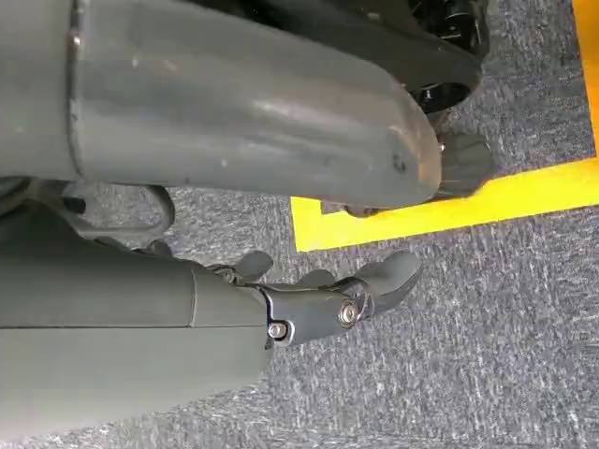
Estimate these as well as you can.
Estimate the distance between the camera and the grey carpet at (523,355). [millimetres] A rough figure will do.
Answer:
553 millimetres.
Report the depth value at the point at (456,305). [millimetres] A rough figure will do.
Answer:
606 millimetres.
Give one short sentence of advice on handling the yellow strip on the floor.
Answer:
Avoid catching its edges with the fingers, so that it doesn't peel up.
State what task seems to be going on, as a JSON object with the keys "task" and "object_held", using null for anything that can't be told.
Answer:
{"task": null, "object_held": null}
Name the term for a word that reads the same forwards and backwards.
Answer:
Palindrome
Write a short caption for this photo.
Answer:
Robot hand above a taped carpet
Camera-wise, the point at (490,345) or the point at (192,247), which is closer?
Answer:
The point at (490,345).
